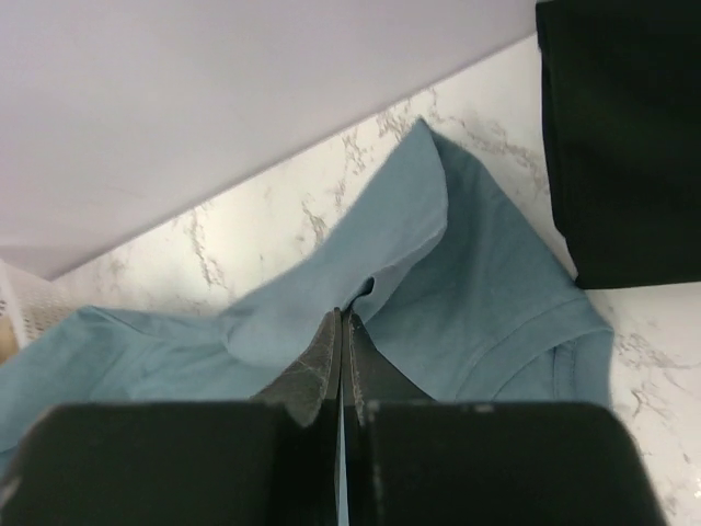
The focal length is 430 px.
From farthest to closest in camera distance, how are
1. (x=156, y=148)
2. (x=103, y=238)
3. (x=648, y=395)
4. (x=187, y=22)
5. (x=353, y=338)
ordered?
(x=103, y=238) → (x=156, y=148) → (x=187, y=22) → (x=648, y=395) → (x=353, y=338)

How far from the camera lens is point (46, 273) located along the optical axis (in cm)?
64.8

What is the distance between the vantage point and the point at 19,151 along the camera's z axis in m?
0.37

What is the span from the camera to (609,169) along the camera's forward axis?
24.4 cm

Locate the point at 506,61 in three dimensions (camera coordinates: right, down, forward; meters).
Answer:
(0.117, -0.150, 0.315)

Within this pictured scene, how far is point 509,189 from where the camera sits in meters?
0.29

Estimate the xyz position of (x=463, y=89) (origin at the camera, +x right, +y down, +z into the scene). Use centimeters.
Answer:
(8.9, -13.5, 33.0)

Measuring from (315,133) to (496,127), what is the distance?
0.16 metres

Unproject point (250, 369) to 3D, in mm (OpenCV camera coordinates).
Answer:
(-88, 95, 384)

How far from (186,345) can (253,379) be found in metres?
0.08

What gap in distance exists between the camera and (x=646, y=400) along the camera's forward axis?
22.8cm

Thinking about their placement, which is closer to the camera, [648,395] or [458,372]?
[648,395]

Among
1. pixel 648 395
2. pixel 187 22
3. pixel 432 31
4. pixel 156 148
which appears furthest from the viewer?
pixel 156 148

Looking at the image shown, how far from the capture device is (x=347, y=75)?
32.9cm

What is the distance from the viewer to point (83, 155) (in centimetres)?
38.9

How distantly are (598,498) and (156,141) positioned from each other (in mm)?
420

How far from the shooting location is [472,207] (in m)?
0.30

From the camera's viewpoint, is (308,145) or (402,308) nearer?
(402,308)

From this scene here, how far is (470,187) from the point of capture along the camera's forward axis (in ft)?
0.99

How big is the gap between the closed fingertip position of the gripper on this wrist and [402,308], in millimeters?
171

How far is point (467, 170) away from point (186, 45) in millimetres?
212

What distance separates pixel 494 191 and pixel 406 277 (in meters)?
0.09

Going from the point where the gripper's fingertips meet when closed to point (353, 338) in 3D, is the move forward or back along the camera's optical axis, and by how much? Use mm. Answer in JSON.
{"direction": "back", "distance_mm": 32}

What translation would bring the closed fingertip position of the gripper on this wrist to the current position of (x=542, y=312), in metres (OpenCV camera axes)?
(0.119, 0.009, 0.108)

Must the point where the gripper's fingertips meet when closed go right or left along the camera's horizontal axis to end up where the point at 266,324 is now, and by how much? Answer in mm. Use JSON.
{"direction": "left", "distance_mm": 69}

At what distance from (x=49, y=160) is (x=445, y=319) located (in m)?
0.38

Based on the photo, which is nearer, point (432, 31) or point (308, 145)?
point (432, 31)
